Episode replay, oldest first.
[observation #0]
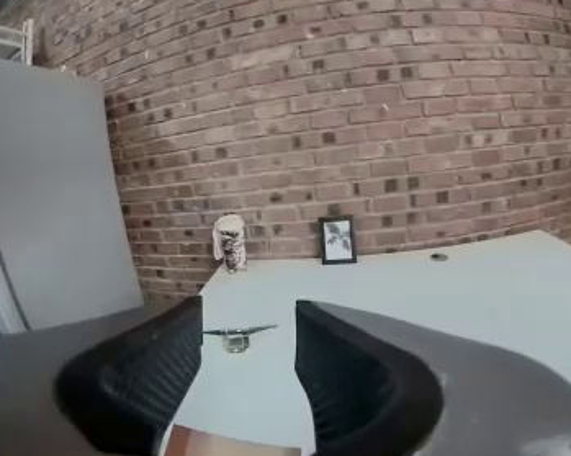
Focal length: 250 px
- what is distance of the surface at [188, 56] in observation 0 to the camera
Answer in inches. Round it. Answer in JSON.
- {"value_in": 26}
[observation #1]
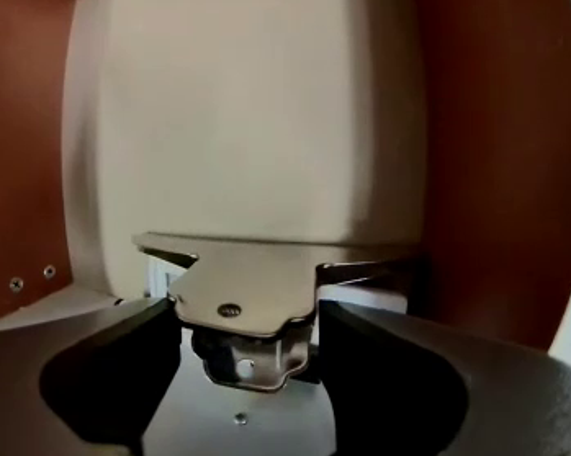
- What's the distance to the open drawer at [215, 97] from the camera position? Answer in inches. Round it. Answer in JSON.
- {"value_in": 5}
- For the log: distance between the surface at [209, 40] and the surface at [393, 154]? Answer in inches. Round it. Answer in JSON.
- {"value_in": 5}
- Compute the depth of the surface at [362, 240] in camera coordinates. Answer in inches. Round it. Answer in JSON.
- {"value_in": 6}
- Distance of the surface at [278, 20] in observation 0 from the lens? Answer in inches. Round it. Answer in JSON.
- {"value_in": 24}
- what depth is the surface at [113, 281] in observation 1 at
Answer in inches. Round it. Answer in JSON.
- {"value_in": 6}
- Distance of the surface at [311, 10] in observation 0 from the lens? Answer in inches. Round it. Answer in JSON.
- {"value_in": 23}
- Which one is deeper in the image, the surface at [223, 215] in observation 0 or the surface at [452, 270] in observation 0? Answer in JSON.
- {"value": "surface at [223, 215] in observation 0"}
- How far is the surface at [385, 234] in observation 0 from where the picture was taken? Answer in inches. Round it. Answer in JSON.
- {"value_in": 32}
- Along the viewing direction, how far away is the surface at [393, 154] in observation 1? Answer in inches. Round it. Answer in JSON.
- {"value_in": 5}
